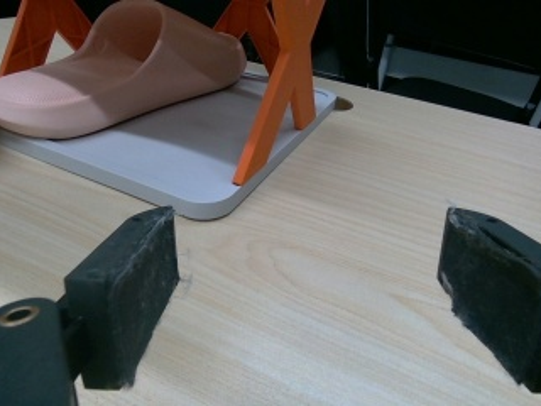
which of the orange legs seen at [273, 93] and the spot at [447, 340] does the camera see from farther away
orange legs seen at [273, 93]
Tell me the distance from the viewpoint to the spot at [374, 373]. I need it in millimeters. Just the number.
154
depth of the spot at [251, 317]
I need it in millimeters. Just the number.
172
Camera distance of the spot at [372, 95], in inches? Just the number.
17.8
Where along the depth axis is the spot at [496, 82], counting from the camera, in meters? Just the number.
1.588
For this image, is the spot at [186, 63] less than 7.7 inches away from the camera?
Nope.
